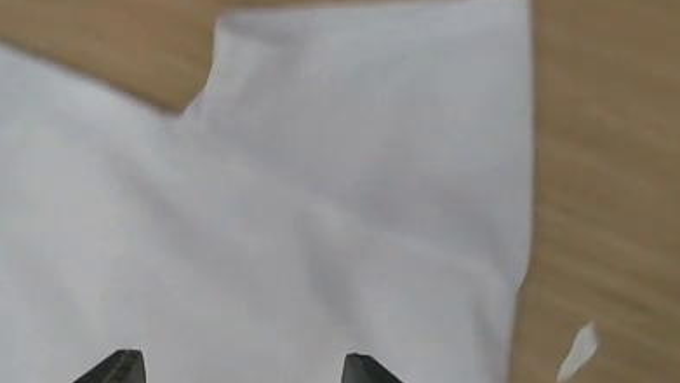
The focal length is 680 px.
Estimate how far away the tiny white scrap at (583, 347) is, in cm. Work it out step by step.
Actual size ~ 2.8 cm
Endpoints: (566, 382), (594, 326)
Size in pixels = sqrt((594 - 566)**2 + (382 - 326)**2) = 63 px
Depth = focal length * actual size / size in pixels = 680 * 2.8 / 63 = 30.2 cm
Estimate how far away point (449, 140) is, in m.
0.321
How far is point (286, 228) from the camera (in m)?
0.335
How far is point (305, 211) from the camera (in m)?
0.334
